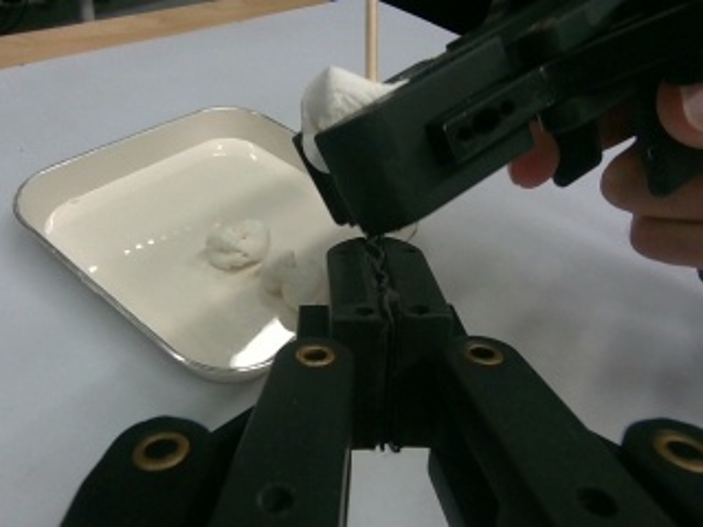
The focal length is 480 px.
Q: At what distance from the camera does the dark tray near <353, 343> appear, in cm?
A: not in this picture
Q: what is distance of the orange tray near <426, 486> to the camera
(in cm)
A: no orange tray in this image
Q: How far into the scene is the point at <611, 411>, counting from the camera, in cm?
A: 21.0 cm
Q: What's the depth of the tray near <159, 268> in this frame, in cm?
A: 21.2 cm
